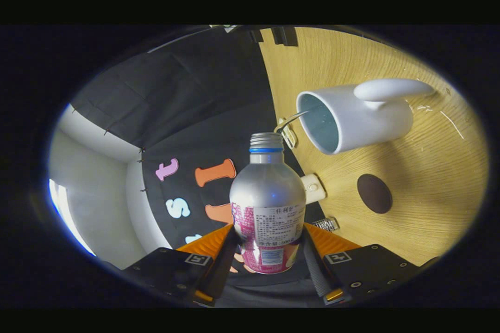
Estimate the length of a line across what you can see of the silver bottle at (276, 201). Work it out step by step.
True size ≈ 5.6 cm
Opposite edges: (232, 208), (305, 197)
Size in pixels = √((305 - 232)² + (208 - 197)²) = 74 px
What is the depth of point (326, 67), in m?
0.143
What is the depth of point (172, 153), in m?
0.993
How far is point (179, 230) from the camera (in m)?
0.932
